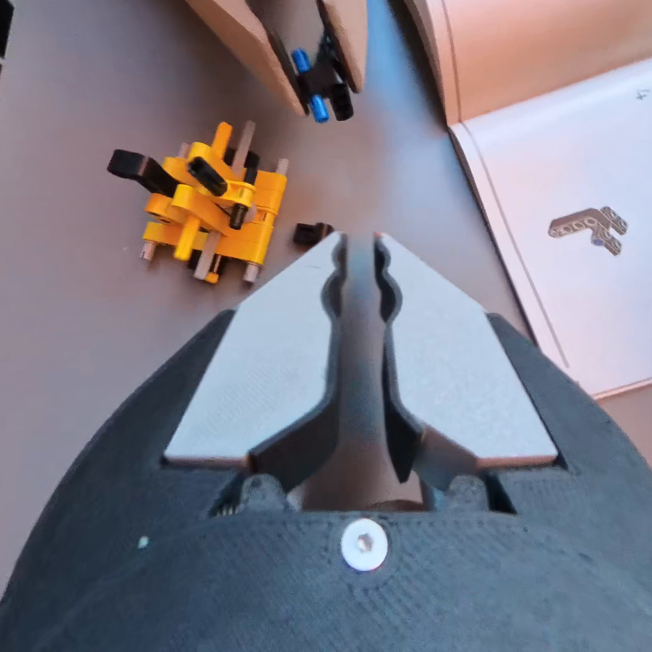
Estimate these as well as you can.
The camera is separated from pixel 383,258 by 11.8 cm.
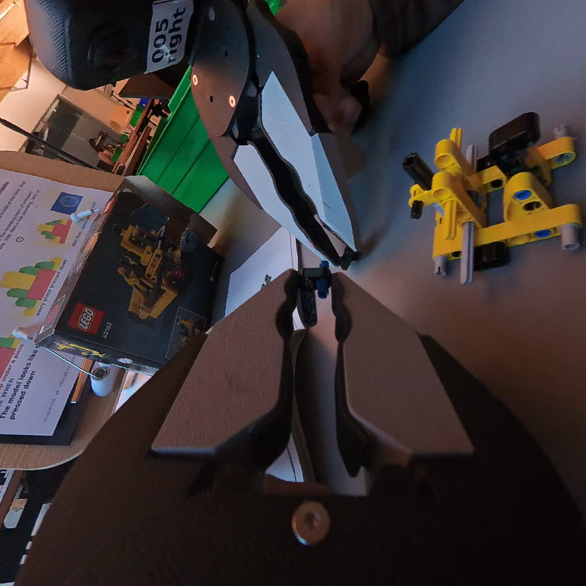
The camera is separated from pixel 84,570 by 4.6 cm.
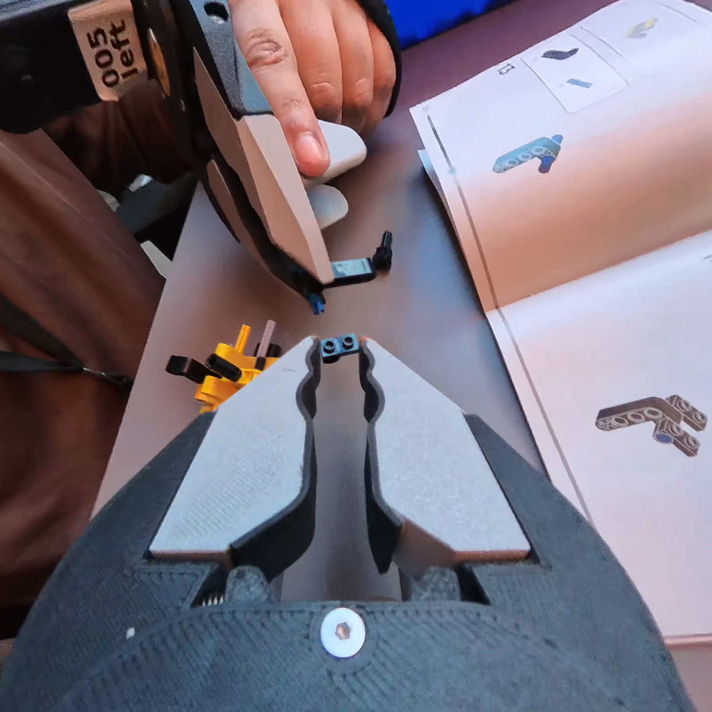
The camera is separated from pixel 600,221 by 14.5 cm.
